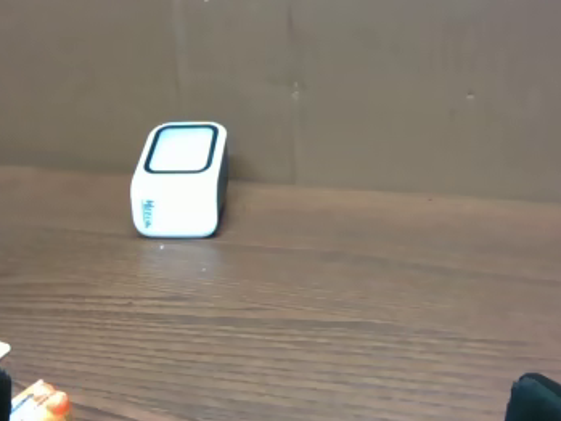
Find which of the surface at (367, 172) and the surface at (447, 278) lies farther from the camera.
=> the surface at (367, 172)
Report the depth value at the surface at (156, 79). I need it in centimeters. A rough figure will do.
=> 65 centimeters
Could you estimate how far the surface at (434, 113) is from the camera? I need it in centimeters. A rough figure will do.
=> 57 centimeters
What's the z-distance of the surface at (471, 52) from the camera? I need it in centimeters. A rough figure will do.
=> 54 centimeters
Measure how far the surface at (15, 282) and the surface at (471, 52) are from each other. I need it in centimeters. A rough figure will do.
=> 50 centimeters
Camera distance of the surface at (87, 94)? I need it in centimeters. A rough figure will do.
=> 68 centimeters
